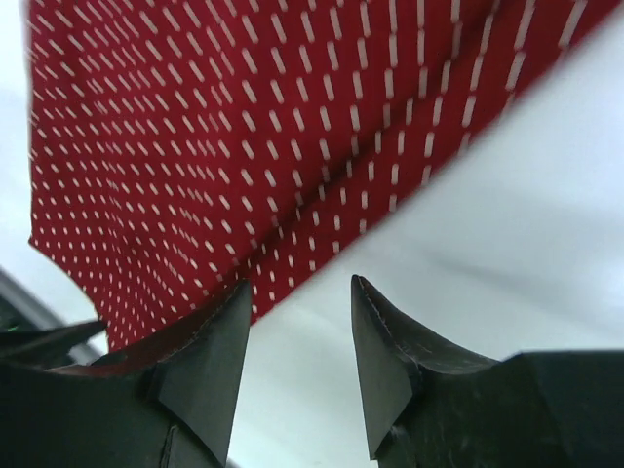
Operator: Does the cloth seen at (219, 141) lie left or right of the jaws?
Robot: Looks like left.
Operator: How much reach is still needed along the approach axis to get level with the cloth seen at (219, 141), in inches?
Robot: The cloth seen at (219, 141): 3.5 inches.
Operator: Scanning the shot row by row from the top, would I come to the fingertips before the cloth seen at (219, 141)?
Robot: No.
